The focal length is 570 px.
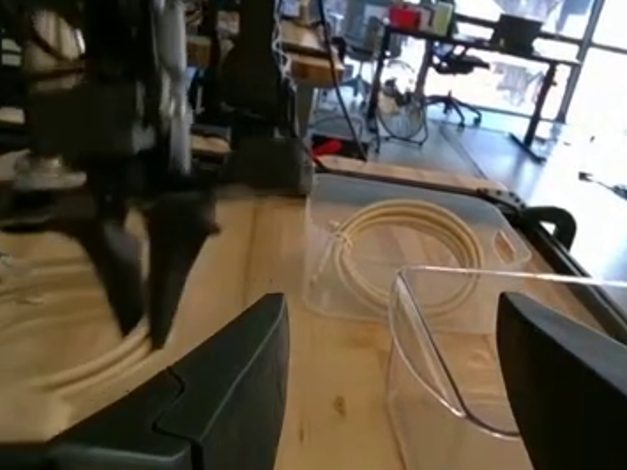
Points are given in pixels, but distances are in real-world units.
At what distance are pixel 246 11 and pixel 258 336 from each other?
578mm

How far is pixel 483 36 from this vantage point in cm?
435.8

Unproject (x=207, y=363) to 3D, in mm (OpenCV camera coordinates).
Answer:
(-14, 17, 77)

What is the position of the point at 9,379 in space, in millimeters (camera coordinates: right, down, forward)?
(-189, 90, 373)

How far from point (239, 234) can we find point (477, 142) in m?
4.271

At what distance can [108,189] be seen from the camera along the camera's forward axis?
30.0 centimetres

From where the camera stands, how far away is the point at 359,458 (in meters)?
0.355

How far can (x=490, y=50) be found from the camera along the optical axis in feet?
13.771

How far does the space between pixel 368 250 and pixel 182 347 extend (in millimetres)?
253

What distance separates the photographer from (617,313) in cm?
55.3

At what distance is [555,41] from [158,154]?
486.5 cm

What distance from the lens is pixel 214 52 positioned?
5.120 ft

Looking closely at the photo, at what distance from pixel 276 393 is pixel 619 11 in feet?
17.152

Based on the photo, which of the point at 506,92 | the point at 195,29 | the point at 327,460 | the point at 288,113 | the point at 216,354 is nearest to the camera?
the point at 216,354

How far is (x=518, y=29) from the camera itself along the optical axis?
14.006 ft

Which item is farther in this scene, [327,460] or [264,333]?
[327,460]

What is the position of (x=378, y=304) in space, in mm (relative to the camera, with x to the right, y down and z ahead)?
(55, 57, 475)

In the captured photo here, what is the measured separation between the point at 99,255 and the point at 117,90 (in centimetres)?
9.0

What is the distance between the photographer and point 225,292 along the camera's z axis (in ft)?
1.646

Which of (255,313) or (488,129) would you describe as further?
(488,129)

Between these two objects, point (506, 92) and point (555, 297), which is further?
point (506, 92)

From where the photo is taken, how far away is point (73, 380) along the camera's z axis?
38.1cm

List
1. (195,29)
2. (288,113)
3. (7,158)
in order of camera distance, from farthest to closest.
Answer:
(195,29)
(288,113)
(7,158)
